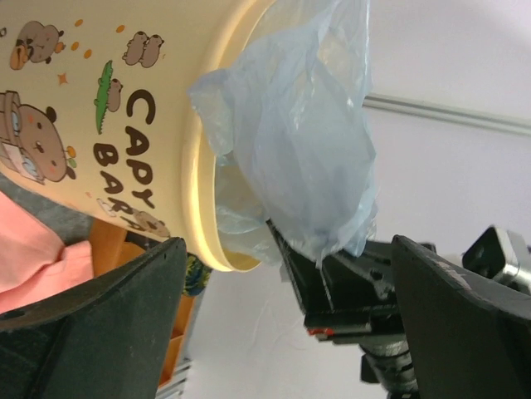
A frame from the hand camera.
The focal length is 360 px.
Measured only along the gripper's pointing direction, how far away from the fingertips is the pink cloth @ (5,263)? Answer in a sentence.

In the gripper's forward direction, the gap from the tips to the pink cloth measures 0.090 meters.

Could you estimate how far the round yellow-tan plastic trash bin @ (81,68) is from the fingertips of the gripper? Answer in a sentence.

The gap from the gripper tips to the round yellow-tan plastic trash bin is around 0.193 meters.

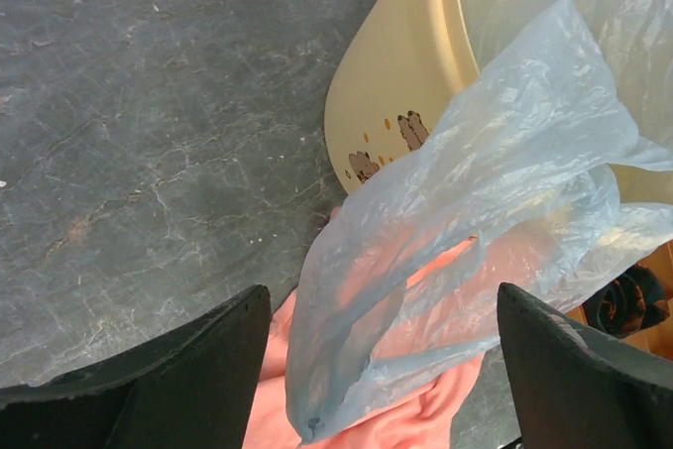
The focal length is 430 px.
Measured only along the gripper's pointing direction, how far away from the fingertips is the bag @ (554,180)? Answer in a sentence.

In the gripper's forward direction, the gap from the tips to the bag @ (554,180) measures 0.036 meters.

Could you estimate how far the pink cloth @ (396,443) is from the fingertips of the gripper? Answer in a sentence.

The gap from the gripper tips to the pink cloth is around 0.292 meters.

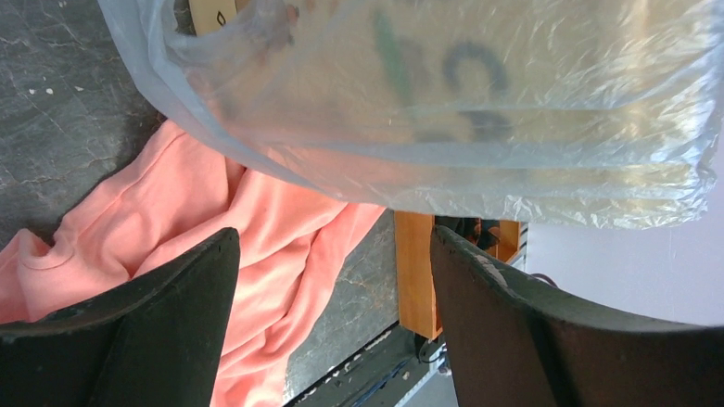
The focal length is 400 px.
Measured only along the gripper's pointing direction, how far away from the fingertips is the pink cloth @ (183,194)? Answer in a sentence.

In the gripper's forward direction, the gap from the tips to the pink cloth measures 0.073 meters.

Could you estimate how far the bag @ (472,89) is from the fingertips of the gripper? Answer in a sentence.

The gap from the gripper tips to the bag is around 0.071 meters.

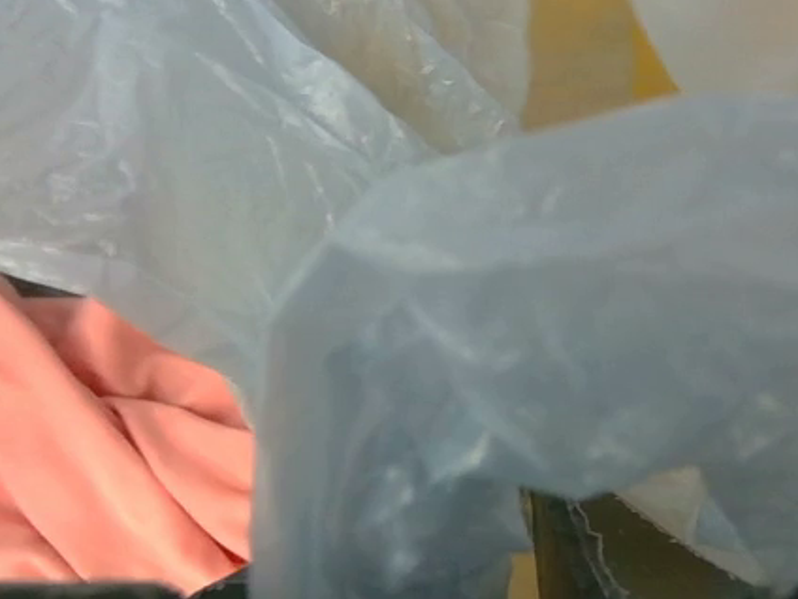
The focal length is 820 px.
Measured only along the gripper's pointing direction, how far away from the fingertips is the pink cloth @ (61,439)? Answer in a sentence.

In the gripper's forward direction, the gap from the tips to the pink cloth measures 0.125 meters.

